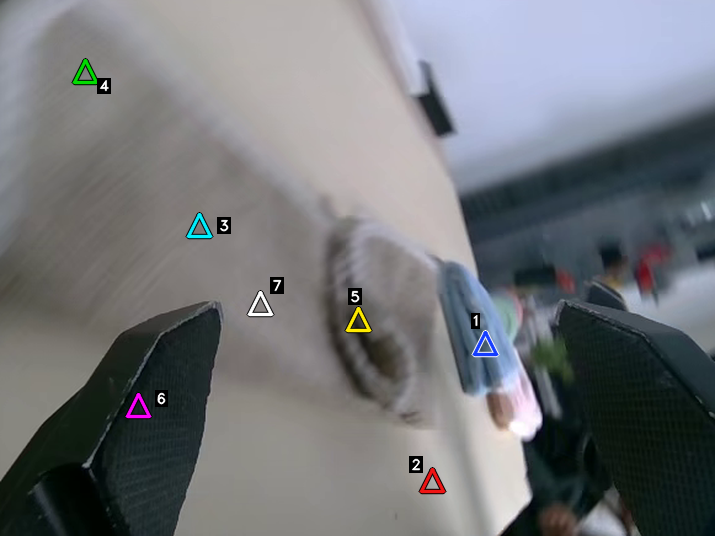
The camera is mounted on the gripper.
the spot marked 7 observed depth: 19.3 centimeters.
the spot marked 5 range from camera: 26.7 centimeters.
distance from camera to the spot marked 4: 13.4 centimeters.
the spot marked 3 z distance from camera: 16.4 centimeters.
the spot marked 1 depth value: 56.8 centimeters.
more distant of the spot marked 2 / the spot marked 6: The spot marked 2.
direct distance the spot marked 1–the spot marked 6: 53.9 centimeters.
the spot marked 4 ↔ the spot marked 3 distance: 5.6 centimeters.
